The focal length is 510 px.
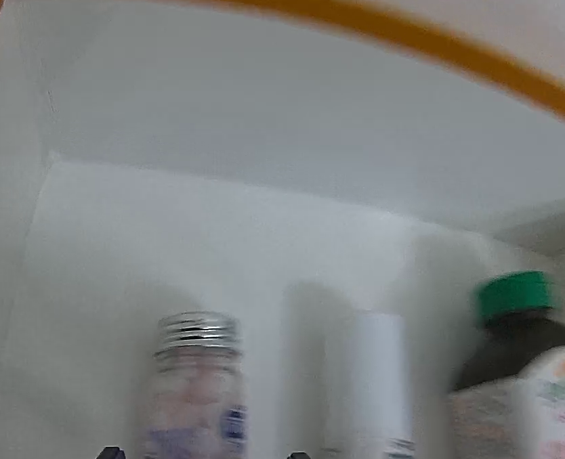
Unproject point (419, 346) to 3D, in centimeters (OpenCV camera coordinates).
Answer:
(5.8, 4.7, 20.4)

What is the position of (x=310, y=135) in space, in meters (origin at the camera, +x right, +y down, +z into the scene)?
(0.011, -0.035, 0.184)

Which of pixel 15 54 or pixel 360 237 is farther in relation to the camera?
pixel 360 237

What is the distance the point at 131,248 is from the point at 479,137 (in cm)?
13.7

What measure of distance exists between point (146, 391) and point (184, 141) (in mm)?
94

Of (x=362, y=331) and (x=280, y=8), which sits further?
(x=362, y=331)

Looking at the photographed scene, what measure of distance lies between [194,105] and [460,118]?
9.2 cm

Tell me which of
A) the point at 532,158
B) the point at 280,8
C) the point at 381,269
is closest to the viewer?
the point at 280,8

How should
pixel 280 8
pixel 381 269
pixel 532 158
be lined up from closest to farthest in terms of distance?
pixel 280 8, pixel 532 158, pixel 381 269

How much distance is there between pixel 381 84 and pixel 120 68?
0.083m

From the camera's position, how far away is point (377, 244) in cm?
21.9

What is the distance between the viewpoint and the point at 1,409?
0.149 meters

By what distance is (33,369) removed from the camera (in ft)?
0.522

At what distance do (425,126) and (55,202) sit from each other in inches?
5.65

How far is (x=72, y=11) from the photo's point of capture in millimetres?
133

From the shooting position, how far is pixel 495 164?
18.8 cm

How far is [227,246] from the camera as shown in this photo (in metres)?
0.200

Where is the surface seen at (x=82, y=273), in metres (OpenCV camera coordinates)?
(-0.075, 0.015, 0.179)

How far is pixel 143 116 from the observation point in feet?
0.581

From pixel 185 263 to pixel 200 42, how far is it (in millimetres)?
85

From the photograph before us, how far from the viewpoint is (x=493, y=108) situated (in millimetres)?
161

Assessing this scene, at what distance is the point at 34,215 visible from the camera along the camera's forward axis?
0.185m

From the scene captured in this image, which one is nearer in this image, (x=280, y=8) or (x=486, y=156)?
(x=280, y=8)
